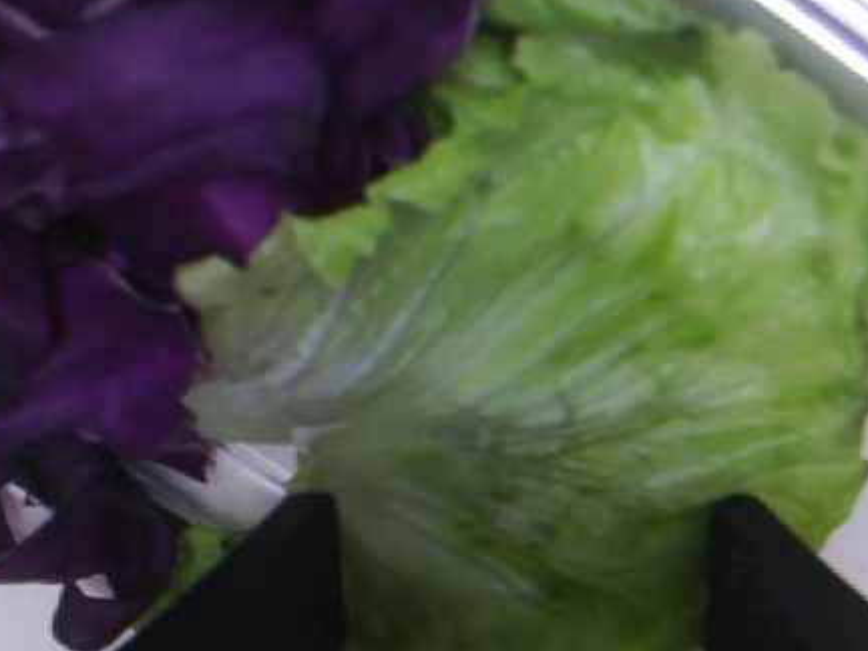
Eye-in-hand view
<question>Is the lettuce located at x=625, y=350 located at the right of the gripper, in this picture?</question>
<answer>yes</answer>
<question>Find the gripper-frame vertical offset from the pointing axis to the lettuce located at x=625, y=350. (in m) Roughly is fine.</question>
<answer>up: 0.03 meters</answer>
